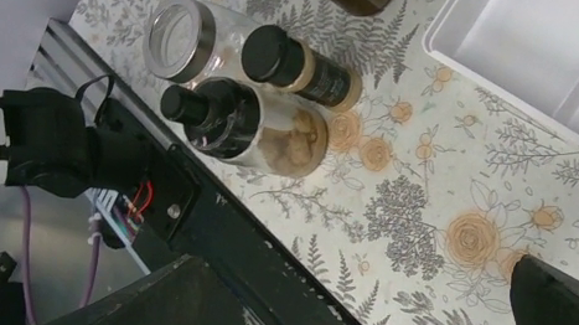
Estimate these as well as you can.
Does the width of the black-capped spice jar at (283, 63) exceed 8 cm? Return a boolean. false
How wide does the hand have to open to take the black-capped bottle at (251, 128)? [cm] 5.7 cm
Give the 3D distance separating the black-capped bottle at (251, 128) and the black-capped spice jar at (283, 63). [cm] 5.3 cm
